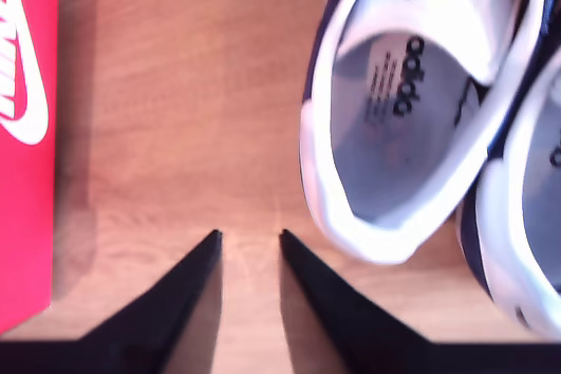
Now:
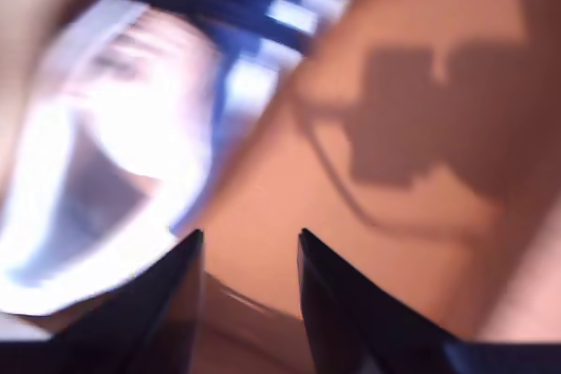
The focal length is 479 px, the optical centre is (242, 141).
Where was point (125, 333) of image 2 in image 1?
on the gripper
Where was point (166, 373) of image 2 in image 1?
on the gripper
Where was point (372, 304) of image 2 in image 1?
on the gripper
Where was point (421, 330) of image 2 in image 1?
on the gripper
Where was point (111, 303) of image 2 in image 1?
on the gripper
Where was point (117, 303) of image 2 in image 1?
on the gripper
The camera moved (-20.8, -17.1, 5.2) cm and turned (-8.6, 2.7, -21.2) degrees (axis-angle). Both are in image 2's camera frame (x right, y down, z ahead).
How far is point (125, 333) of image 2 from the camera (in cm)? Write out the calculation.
Match in image 1: it moves with the camera, so can't triangulate
Estimated depth ≈ 8.0 cm
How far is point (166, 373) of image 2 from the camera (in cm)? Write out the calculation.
Match in image 1: it moves with the camera, so can't triangulate
Estimated depth ≈ 9.4 cm
